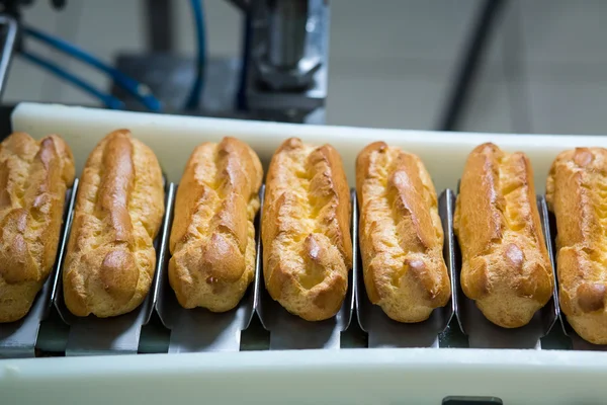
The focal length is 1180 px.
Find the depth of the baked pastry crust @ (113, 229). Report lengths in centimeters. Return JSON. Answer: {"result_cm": 73.0}
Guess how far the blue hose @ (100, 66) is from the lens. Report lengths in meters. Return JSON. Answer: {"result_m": 1.044}
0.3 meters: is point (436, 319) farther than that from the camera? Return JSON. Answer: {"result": true}
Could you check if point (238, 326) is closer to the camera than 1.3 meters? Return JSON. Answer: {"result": true}
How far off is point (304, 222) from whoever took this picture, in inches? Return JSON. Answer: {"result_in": 29.6}
